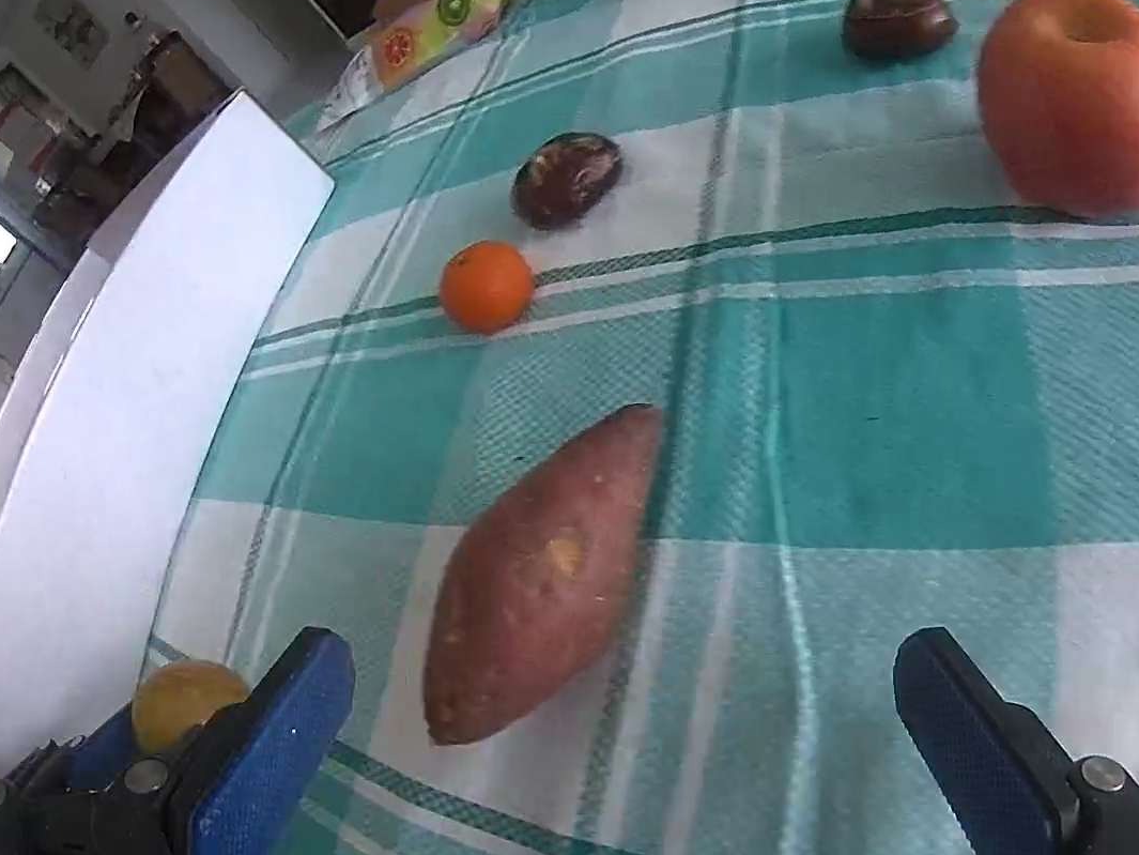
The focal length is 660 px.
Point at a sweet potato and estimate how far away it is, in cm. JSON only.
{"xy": [540, 571], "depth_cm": 13.6}
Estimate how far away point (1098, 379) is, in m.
0.127
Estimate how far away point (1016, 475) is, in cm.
12.9
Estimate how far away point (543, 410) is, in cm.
20.3
